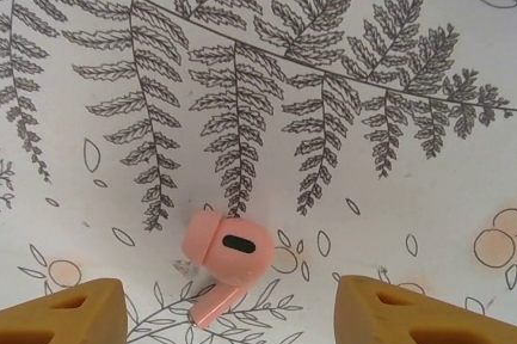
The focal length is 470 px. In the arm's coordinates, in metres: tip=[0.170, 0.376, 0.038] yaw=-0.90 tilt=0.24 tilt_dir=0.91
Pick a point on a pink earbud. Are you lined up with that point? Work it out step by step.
Pink earbud: at (233, 247)
Going straight down, the gripper lands at: (235, 253)
Offset right in the picture ≈ 0.000 m
Offset up in the picture ≈ 0.001 m
Picture right, in the arm's axes = (cos(yaw), sin(yaw)) = (cos(-0.90), sin(-0.90)) = (0.622, -0.783)
Picture up, in the arm's axes = (-sin(yaw), cos(yaw)) = (0.783, 0.622)
Move = offset right × picture right + offset up × picture up = 0.000 × (0.622, -0.783) + 0.001 × (0.783, 0.622) = (0.001, 0.001) m
Goal = tip + move = (0.170, 0.376) + (0.001, 0.001) = (0.171, 0.377) m
Distance to move = √(0.001² + 0.001²) = 0.001 m
Lined up (within 0.02 m)? 0.001 < 0.02, so yes
